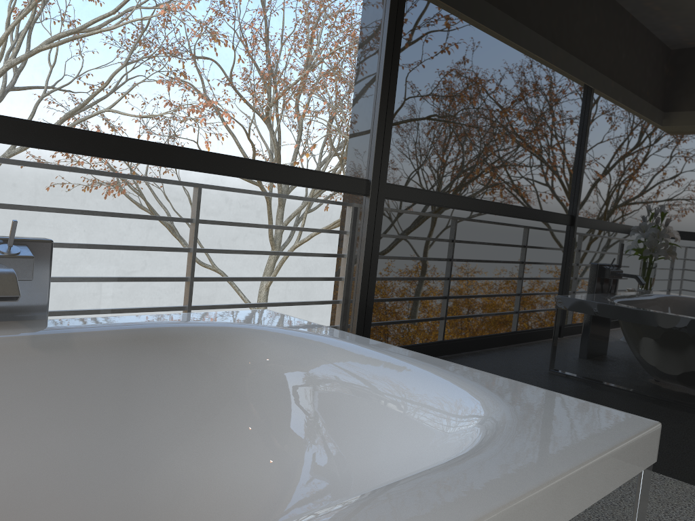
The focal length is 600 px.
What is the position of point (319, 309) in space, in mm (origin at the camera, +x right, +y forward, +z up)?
(-239, 5107, -463)

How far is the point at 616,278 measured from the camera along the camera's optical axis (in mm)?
2457

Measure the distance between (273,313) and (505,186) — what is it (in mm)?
1352

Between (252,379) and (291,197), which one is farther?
(291,197)

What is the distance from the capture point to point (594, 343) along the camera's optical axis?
2511 millimetres

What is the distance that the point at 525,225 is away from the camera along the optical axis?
108 inches

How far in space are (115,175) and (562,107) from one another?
4057 millimetres

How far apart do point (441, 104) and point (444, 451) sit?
2197mm

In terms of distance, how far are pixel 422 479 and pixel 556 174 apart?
6.85 feet

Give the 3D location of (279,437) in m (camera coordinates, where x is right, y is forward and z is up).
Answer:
(-0.19, 1.66, -0.50)

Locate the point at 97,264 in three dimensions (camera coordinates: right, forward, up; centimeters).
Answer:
(-156, 377, -6)

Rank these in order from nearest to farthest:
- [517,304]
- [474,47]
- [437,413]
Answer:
[437,413] < [517,304] < [474,47]

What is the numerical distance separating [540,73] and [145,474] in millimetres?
2283

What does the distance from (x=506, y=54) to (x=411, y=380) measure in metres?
1.93

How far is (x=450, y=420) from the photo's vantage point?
131 centimetres

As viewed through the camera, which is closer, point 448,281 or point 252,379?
point 252,379

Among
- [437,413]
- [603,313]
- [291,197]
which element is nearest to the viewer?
[437,413]

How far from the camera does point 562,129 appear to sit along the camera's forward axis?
2.64 metres

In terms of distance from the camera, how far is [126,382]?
5.18 ft

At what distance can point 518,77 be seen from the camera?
2789mm

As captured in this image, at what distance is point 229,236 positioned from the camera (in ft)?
14.6

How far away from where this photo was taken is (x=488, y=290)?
9.41 ft

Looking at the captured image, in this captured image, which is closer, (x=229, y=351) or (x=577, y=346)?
(x=229, y=351)
